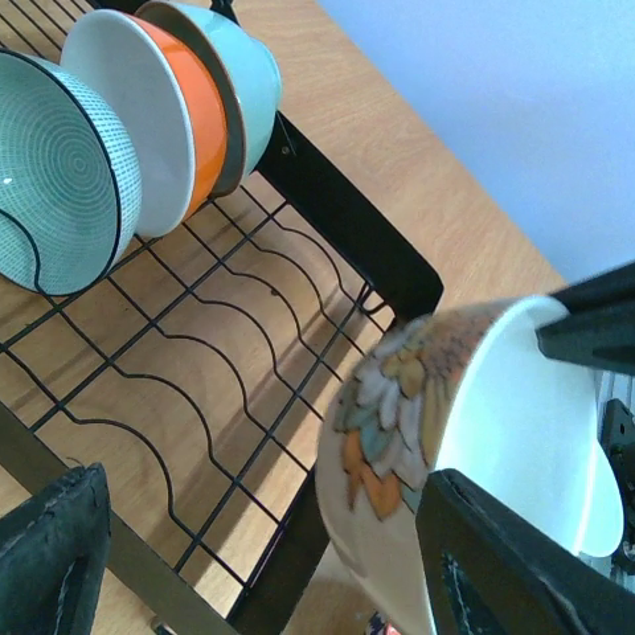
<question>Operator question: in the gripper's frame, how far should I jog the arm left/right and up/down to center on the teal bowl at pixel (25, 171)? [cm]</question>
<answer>12.6 centimetres to the left, 2.2 centimetres up</answer>
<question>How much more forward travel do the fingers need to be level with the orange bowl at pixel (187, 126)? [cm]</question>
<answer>18.8 centimetres</answer>
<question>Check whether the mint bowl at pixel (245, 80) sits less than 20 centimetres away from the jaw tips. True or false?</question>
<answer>false</answer>
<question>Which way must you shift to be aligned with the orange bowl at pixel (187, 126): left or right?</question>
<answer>left</answer>
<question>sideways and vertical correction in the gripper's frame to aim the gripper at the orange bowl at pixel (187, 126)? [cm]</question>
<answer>3.8 centimetres to the left, 4.5 centimetres up</answer>
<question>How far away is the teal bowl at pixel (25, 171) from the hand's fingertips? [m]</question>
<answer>0.238 metres</answer>
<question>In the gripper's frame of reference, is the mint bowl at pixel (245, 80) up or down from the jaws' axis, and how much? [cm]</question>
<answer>6.3 centimetres up</answer>
